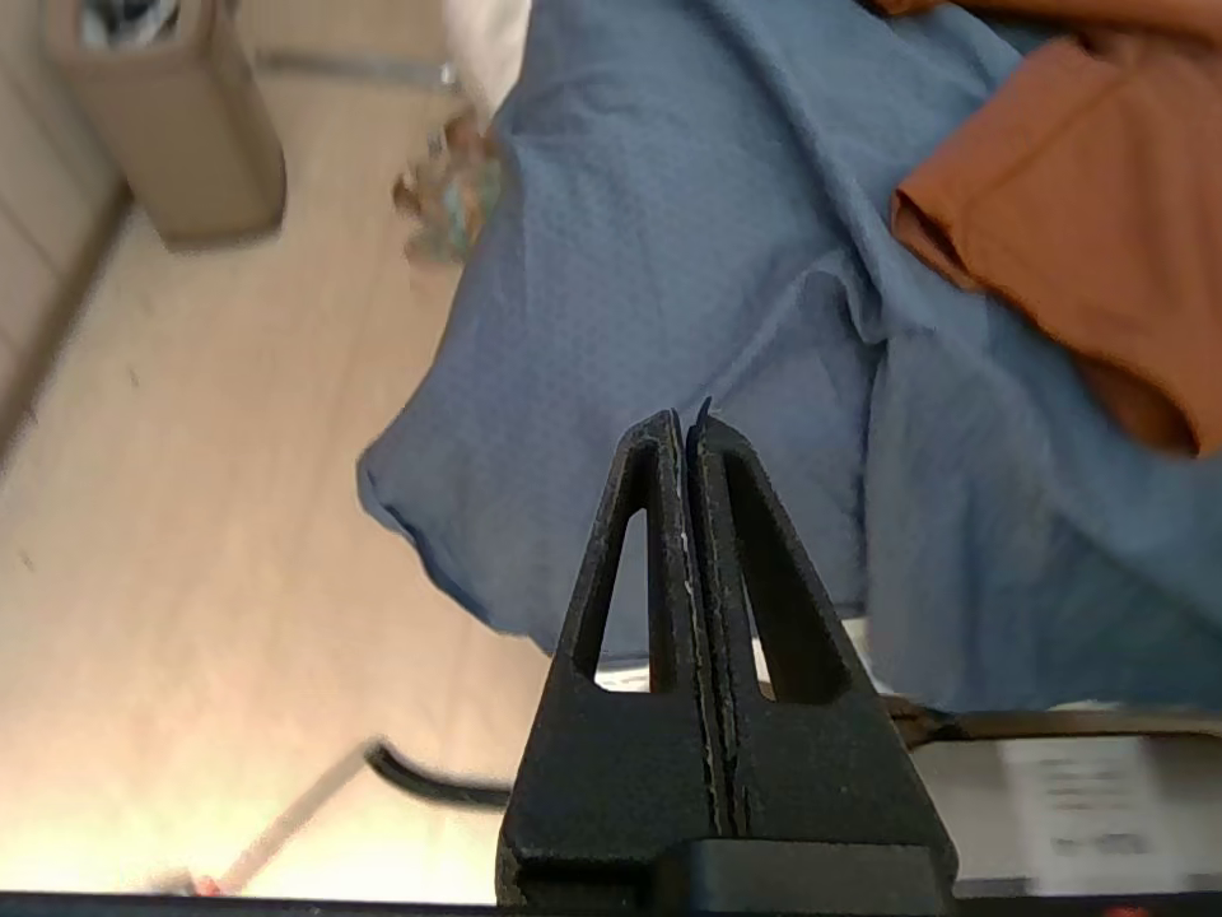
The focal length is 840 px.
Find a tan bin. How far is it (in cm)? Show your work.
Location: (169, 97)
Edge pixels: (102, 137), (253, 80)
Span in the image = √((253 − 102)² + (137 − 80)²) = 161 px
Actual span ≈ 18.7 cm
Distance = focal length × actual span ÷ span in the image = 840 × 18.7 ÷ 161 = 97.6 cm
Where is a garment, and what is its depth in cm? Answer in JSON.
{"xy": [1171, 192], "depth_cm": 34.1}
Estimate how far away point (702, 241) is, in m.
0.368
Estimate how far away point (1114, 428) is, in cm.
34.2
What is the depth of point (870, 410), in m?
0.349
